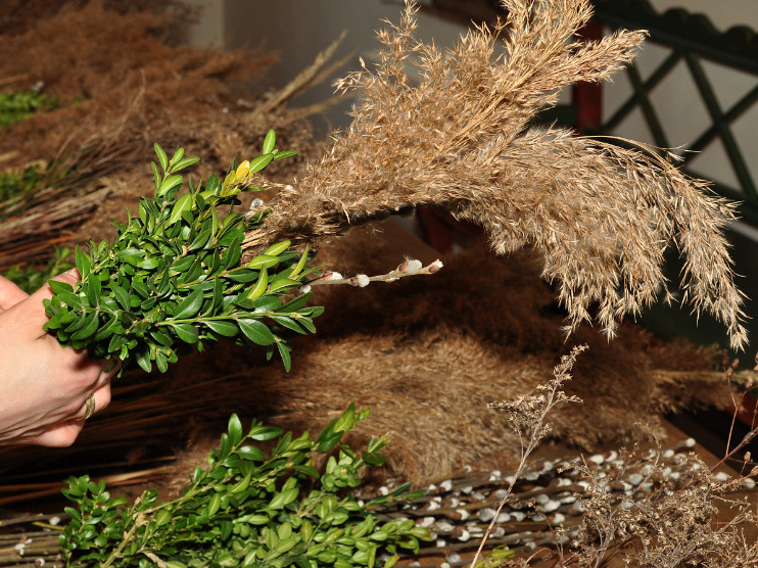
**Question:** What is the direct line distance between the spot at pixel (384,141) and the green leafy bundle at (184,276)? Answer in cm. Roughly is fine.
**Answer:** 14 centimeters

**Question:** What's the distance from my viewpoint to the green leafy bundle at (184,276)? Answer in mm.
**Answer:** 710 millimeters

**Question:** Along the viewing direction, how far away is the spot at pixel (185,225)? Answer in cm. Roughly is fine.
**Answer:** 73 centimeters

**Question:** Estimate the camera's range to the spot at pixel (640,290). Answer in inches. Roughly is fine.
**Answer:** 28 inches

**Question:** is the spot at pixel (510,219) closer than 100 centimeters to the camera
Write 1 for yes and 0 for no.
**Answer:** 1

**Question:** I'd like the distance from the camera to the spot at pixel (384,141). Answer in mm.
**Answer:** 727 millimeters

